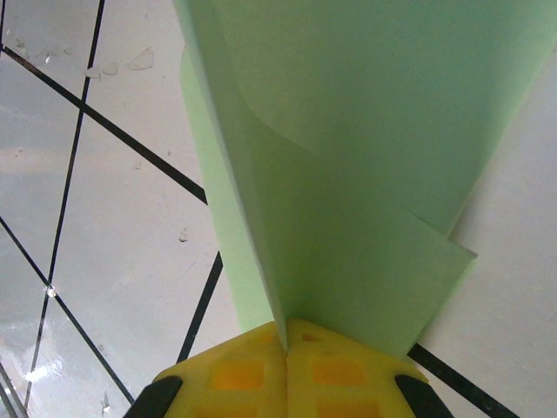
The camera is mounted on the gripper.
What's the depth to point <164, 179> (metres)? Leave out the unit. 0.123
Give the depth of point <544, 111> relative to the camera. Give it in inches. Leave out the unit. 2.4
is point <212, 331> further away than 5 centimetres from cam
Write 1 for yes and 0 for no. 1
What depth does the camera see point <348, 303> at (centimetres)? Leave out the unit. 8.5
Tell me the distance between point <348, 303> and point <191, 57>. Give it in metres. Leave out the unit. 0.088
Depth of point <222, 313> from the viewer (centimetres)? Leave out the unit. 11.1
